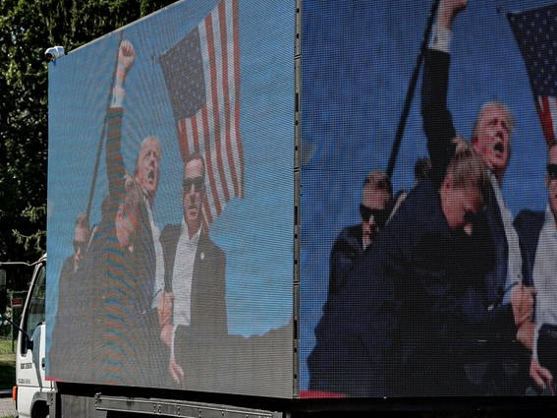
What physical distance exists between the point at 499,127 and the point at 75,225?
4299mm

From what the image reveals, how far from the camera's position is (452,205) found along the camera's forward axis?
23.3 feet

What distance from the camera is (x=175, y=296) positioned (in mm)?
8115

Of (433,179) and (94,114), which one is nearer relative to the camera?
(433,179)

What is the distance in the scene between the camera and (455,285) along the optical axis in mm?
7048

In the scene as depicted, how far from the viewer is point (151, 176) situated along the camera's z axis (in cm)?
857

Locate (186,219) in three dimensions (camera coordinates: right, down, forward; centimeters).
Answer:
(-64, 8, 804)

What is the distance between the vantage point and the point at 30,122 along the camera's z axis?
176 ft

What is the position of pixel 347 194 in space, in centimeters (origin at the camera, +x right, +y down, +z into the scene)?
(41, -9, 685)

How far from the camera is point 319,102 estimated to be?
22.5 feet

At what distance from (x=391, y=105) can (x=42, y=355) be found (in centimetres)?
553

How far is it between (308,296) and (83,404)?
3.68 meters

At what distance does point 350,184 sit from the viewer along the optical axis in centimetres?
686

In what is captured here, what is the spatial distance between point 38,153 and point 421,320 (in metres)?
46.2

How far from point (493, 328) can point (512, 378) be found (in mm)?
347

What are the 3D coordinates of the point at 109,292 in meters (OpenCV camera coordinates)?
(-1.35, 0.67, 9.23)

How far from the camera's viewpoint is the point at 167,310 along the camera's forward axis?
8.21 m

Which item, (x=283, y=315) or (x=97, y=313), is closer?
(x=283, y=315)

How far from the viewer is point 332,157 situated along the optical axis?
6846 millimetres

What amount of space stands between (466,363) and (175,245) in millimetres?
2309

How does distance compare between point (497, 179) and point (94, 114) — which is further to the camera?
point (94, 114)
